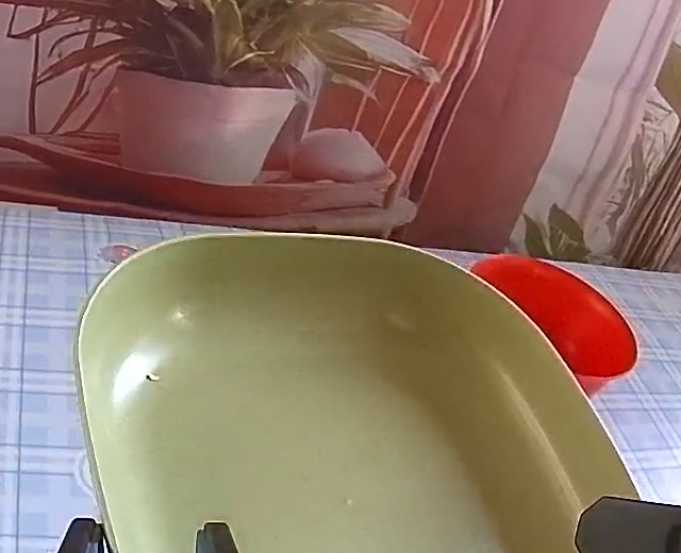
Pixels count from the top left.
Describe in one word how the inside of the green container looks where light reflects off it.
Shiny
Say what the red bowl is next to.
The red bowl is next to a large green tray-like container.
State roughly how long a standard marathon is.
About 42 kilometres
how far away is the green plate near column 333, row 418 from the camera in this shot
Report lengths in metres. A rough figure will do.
0.21
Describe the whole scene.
A large, empty-looking green container sits on a blue and white checked cloth, with a red bowl to its right. Behind them is a printed backdrop showing a potted plant and reddish drapery. Dark gripper parts show at the bottom edge of the photo.
